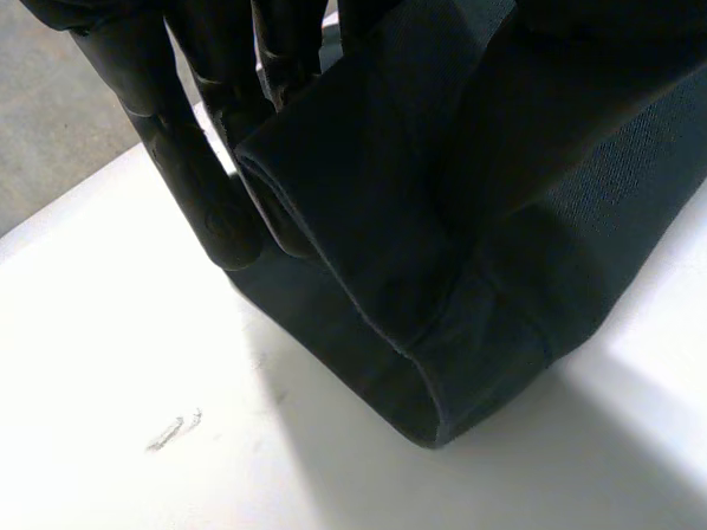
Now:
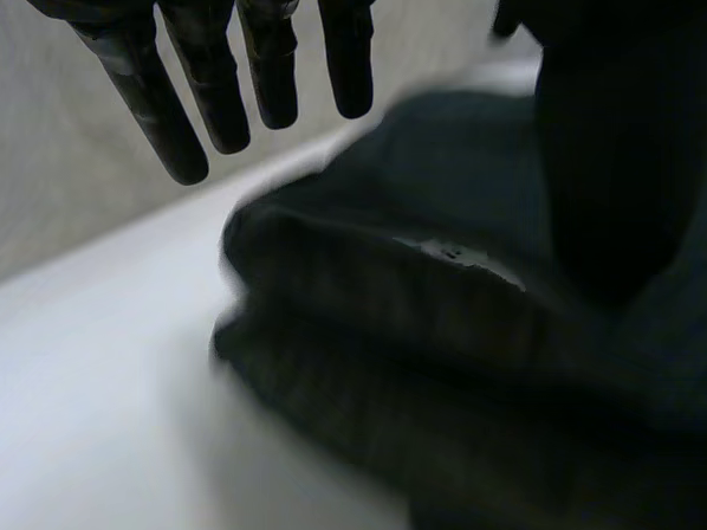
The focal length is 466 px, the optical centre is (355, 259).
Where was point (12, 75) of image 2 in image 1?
out of view
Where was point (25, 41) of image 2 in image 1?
out of view
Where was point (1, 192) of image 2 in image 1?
out of view
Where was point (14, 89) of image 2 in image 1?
out of view
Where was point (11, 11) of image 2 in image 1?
out of view
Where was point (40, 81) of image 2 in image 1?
out of view
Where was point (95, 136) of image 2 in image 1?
out of view
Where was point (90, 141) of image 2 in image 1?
out of view
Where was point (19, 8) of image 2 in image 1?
out of view
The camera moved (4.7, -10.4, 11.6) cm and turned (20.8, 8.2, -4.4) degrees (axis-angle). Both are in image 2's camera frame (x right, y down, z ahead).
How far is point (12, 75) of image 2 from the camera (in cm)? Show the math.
Match in image 1: out of view, so can't triangulate
Depth ≈ 48.6 cm
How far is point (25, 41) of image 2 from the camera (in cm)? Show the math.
Match in image 1: out of view, so can't triangulate
Depth ≈ 48.6 cm
